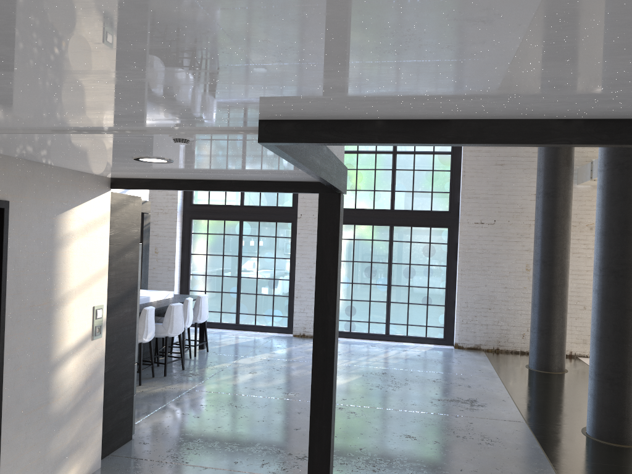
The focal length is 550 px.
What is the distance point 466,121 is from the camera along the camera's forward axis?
1846mm

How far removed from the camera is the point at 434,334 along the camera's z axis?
10341 mm

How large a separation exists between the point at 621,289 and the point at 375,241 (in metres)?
5.58

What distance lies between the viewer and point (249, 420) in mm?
5570

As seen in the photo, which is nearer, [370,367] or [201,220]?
[370,367]

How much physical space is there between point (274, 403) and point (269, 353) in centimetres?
269

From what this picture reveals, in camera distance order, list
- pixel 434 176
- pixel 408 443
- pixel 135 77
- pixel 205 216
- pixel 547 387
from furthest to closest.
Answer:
pixel 205 216 → pixel 434 176 → pixel 547 387 → pixel 408 443 → pixel 135 77

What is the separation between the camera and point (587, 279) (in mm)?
9532

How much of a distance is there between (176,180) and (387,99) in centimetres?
286

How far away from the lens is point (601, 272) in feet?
17.9

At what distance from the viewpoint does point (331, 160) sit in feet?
10.8

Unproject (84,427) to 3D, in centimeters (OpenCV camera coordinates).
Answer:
(-173, 136, 409)

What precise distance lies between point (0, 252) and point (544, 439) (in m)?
4.98

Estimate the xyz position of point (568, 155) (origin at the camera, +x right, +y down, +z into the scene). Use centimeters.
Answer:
(382, -136, 829)

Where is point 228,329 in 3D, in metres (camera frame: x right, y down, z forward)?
(-1.78, 1.69, 11.05)

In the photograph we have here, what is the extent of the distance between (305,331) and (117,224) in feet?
20.9

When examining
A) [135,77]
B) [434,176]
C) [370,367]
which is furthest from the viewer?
[434,176]

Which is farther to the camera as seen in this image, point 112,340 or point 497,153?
point 497,153

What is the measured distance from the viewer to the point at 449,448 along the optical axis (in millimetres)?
5024

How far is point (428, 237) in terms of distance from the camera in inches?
408

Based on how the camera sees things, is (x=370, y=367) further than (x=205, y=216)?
No

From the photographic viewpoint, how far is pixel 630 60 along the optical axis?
4.01 ft

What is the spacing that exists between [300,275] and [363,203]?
1.85 metres
